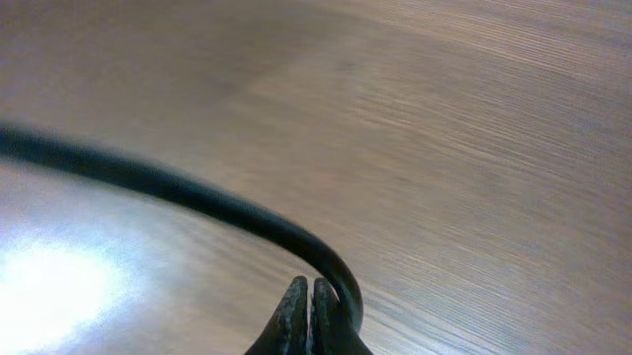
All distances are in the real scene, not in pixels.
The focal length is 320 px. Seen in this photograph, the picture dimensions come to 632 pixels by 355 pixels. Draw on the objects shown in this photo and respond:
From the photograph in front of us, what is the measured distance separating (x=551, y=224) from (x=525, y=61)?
0.149 m

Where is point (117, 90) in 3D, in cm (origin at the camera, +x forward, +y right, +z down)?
(35.4, -21.8, -9.7)

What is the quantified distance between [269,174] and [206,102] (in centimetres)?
10.4

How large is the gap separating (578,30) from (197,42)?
14.58 inches

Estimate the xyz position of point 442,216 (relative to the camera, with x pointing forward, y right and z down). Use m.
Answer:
(0.290, 0.118, 0.036)

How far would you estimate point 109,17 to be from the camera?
366 mm

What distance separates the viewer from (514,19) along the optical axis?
0.980 ft

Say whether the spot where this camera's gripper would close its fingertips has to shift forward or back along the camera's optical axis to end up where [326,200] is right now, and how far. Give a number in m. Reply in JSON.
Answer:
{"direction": "forward", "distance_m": 0.212}

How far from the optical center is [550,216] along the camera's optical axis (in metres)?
0.277

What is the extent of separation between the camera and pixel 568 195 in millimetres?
276

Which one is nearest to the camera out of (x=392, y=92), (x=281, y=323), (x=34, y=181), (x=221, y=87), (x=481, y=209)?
(x=281, y=323)

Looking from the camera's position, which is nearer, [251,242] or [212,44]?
[251,242]

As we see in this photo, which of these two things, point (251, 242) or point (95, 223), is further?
point (95, 223)

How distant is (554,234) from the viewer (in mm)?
275

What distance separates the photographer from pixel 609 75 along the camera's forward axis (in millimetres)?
282

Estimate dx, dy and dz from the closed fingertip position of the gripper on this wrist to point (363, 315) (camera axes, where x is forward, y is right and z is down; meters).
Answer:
(0.196, 0.046, 0.091)

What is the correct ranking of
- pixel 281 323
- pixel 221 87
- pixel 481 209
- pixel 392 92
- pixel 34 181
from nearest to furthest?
pixel 281 323
pixel 481 209
pixel 392 92
pixel 221 87
pixel 34 181

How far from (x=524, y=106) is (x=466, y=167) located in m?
0.077

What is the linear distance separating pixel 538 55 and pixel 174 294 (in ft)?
1.368

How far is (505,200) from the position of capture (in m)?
0.284

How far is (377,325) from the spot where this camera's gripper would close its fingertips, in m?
0.226

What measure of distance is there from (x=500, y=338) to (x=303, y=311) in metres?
0.280

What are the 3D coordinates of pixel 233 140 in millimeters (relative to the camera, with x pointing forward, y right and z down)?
(327, -81, -37)

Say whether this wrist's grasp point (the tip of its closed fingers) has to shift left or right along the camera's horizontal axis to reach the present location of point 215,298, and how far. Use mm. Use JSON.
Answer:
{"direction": "left", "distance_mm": 95}

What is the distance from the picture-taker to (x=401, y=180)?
0.299 meters

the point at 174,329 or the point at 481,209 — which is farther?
the point at 174,329

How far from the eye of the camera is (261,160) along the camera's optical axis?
32.1 cm
